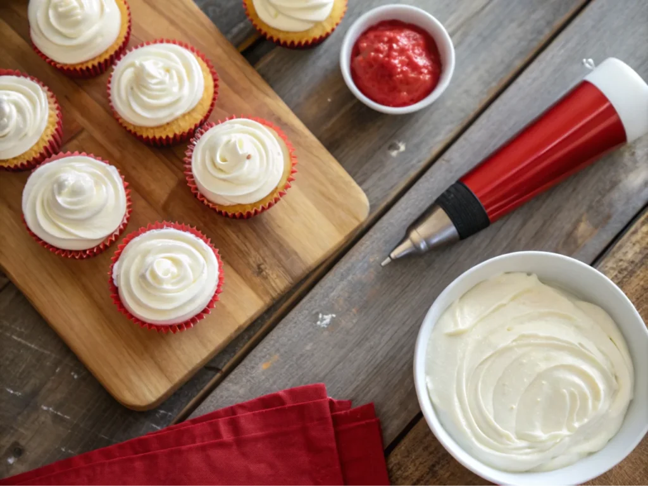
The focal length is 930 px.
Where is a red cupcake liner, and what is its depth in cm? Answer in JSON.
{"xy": [159, 326], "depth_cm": 57.8}
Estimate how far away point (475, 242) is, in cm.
60.0
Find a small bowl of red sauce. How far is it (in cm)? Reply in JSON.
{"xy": [397, 59], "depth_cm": 59.3}
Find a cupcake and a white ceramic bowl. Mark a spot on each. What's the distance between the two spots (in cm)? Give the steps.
Cupcake: at (165, 276), depth ≈ 56.6 cm
White ceramic bowl: at (409, 19), depth ≈ 61.0 cm
Offset across the image ≈ 22.6 cm
Depth offset = 61.0 − 56.6 = 4.4 cm
Distance = √(offset across the image² + depth offset²) = √(22.6² + 4.4²) = 23.0 cm
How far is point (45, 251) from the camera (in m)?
0.600
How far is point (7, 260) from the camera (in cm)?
59.8
